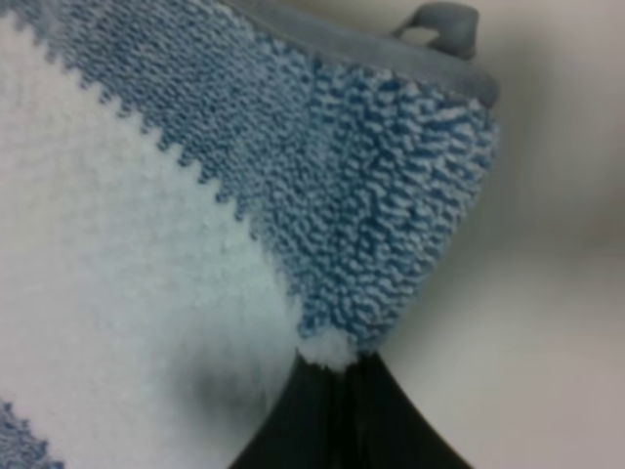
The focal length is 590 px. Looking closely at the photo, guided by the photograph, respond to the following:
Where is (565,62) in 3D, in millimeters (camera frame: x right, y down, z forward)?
(99, -68, 236)

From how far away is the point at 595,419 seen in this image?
30.9 centimetres

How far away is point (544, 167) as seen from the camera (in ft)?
0.827

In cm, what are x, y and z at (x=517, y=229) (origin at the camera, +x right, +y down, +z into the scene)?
(8.9, -0.2, 26.2)

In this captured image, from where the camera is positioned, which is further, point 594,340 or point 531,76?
point 594,340

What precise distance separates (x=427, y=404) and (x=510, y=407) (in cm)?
4.4

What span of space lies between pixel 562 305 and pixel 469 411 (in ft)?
0.226

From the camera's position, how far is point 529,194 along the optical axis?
0.256 meters

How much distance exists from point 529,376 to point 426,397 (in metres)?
0.052

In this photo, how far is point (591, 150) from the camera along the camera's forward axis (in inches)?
9.93

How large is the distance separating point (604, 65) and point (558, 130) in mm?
30

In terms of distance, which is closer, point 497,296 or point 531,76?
point 531,76

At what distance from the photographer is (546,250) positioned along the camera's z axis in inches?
10.55

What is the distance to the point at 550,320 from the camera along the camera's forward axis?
283 millimetres

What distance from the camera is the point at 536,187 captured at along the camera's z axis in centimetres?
25.5

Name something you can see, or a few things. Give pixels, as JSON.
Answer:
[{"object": "towel", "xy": [371, 50]}]

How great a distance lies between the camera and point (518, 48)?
0.230m
